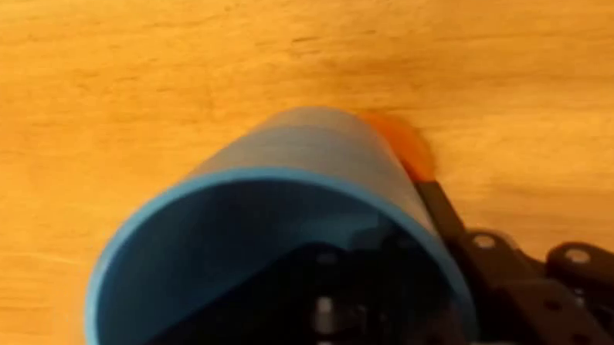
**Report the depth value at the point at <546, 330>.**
3.6 inches

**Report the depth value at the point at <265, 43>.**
10.6 inches

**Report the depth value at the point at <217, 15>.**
10.7 inches

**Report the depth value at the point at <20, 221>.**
13.7 inches

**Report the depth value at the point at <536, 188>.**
10.1 inches

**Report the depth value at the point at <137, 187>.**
12.4 inches

